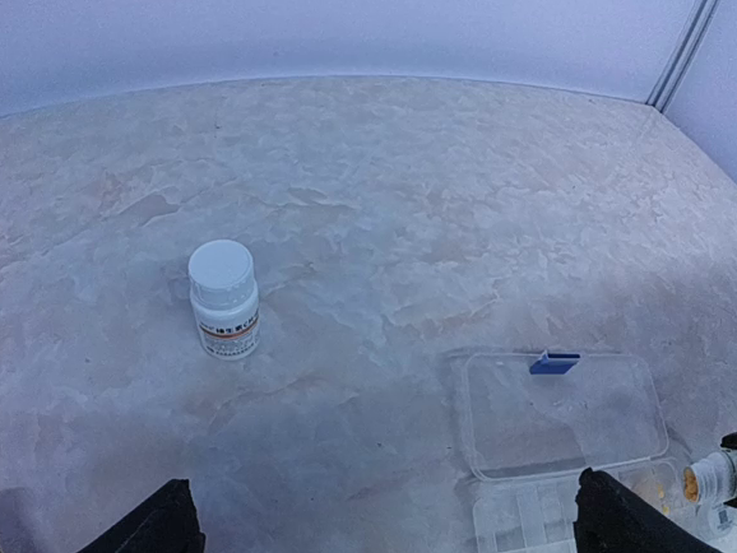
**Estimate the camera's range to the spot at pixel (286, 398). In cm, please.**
The photo places the spot at pixel (286, 398) at a depth of 21.5 cm.

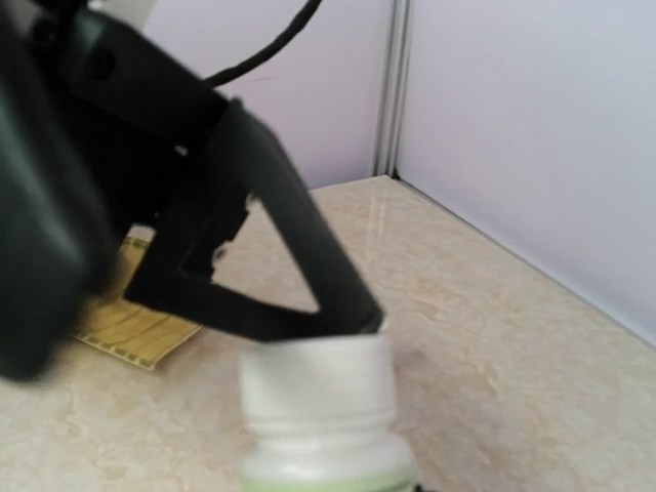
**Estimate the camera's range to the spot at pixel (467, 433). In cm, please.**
The photo places the spot at pixel (467, 433) at a depth of 44.3 cm.

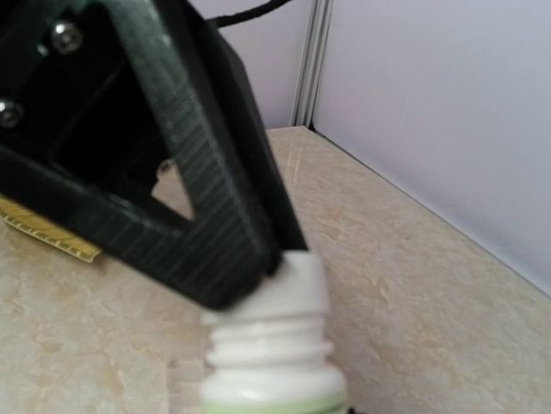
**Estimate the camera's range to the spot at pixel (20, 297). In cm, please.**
The photo places the spot at pixel (20, 297) at a depth of 40.6 cm.

